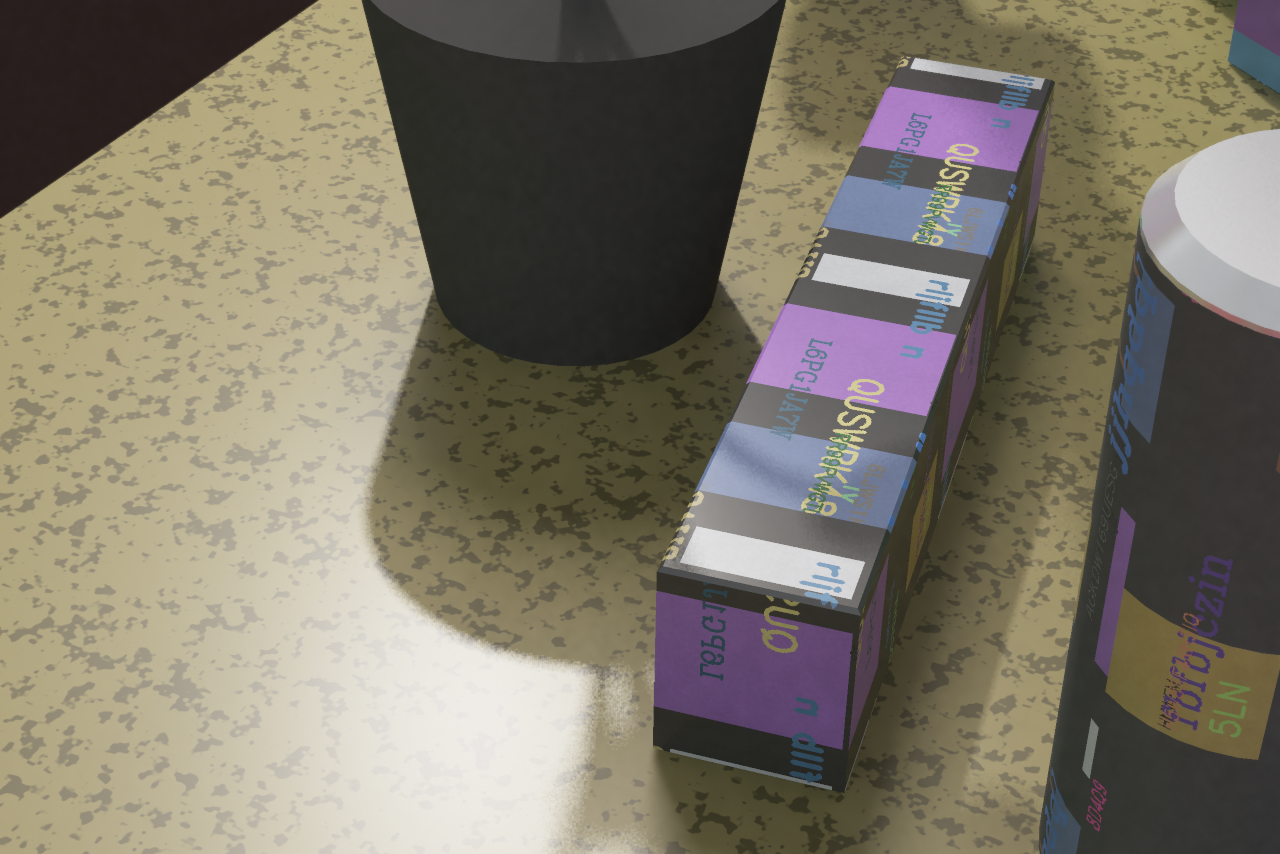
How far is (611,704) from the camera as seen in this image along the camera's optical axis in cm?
44.2

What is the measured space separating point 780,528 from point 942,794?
57 millimetres

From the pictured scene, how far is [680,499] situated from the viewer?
1.606 ft

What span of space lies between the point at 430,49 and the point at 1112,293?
174 mm

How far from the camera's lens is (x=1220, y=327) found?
1.043 feet

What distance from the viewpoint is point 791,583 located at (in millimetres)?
403

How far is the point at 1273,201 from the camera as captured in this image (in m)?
0.331

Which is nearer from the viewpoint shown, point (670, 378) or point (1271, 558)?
point (1271, 558)

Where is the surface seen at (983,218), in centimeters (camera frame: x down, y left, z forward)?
(-4.3, -7.1, 49.5)

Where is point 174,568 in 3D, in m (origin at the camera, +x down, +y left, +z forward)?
(0.028, 0.091, 0.470)

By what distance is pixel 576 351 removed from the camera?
522 millimetres

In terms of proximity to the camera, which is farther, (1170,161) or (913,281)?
(1170,161)

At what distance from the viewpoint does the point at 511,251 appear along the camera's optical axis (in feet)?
1.653

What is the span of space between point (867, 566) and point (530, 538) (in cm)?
9.4

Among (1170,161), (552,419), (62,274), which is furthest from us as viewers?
(1170,161)

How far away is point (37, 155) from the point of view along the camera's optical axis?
3.182ft

